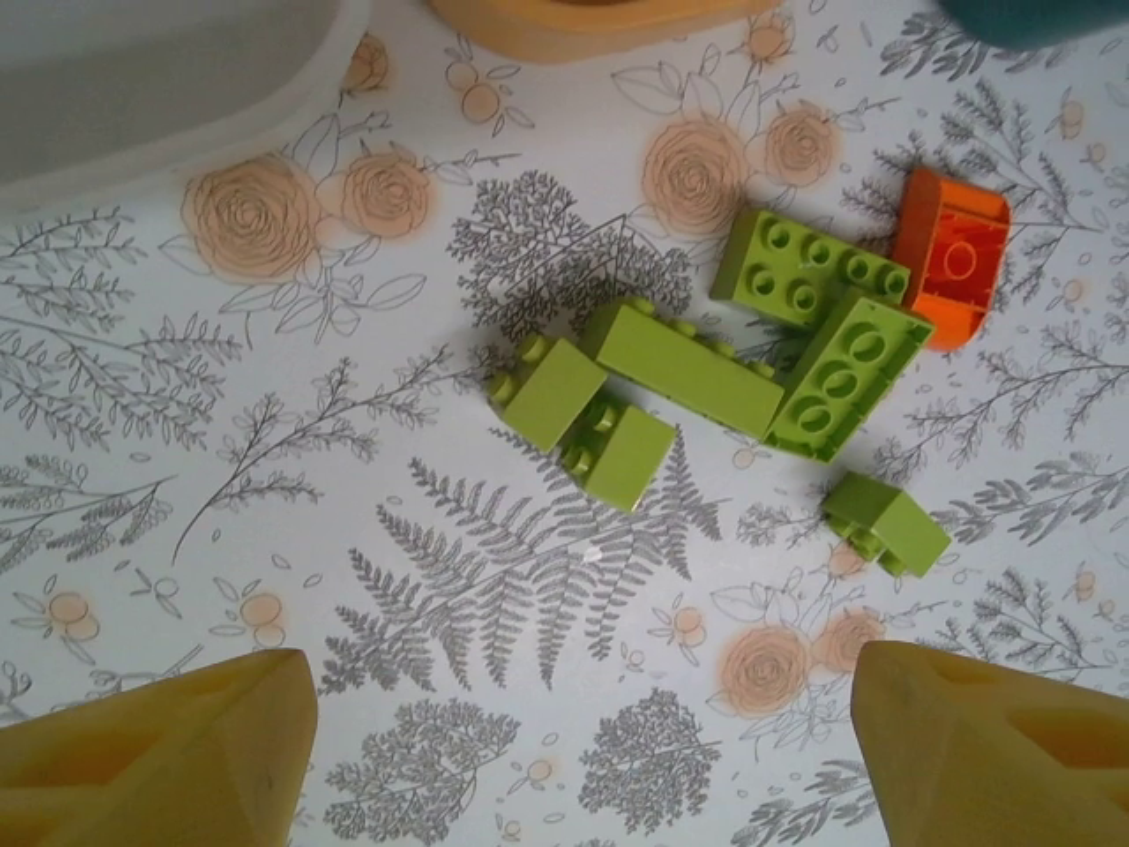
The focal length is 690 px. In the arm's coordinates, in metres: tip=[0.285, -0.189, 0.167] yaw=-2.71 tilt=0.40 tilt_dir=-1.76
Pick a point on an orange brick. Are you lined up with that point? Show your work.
Orange brick: pixel (953, 256)
Spot straight below the gripper: (475, 471)
Error right in the image ≈ 0.173 m
Error up in the image ≈ 0.074 m
Image right, in the arm's axes = (cos(yaw), sin(yaw)) = (cos(-2.71), sin(-2.71)) = (-0.908, -0.418)
Image up, in the arm's axes = (-sin(yaw), cos(yaw)) = (0.418, -0.908)
Move = error right * image right + error up * image up = 0.173 * (-0.908, -0.418) + 0.074 * (0.418, -0.908) = (-0.126, -0.140) m
Target = tip + move = (0.285, -0.189) + (-0.126, -0.140) = (0.159, -0.329) m
Length of the move = sqrt((-0.126)^2 + (-0.140)^2) = 0.188 m
Lined up (within 0.02 m)? 0.188 >= 0.02, so no
